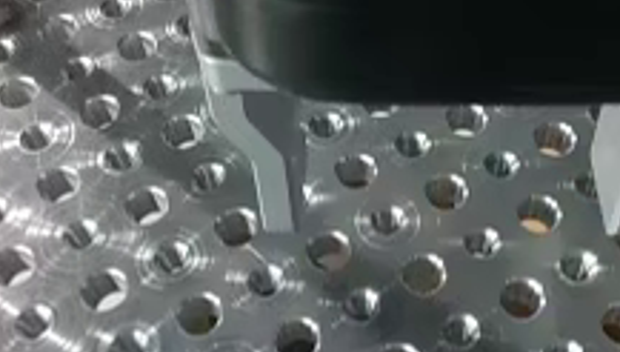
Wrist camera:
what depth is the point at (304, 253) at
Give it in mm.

roughly 178 mm

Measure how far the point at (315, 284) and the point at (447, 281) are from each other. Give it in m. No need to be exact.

roughly 0.03 m

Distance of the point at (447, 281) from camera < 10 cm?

no

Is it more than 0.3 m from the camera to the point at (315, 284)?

no

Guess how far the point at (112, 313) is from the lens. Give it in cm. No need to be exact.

roughly 17 cm

